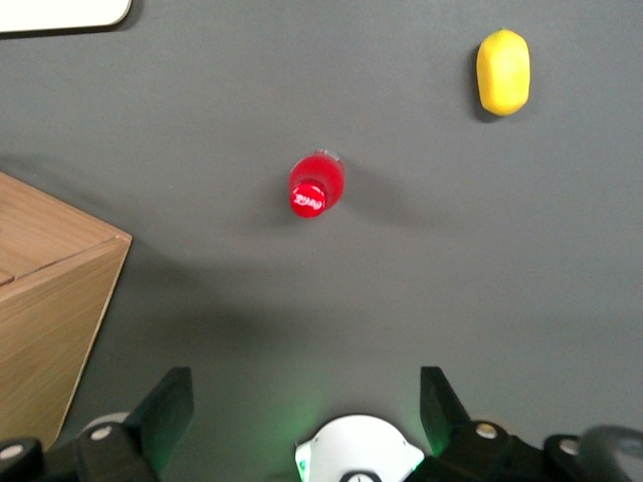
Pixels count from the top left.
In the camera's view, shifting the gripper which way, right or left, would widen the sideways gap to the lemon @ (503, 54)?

left

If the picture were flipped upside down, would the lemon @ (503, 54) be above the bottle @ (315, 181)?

no

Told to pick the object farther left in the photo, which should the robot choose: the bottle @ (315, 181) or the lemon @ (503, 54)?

the bottle

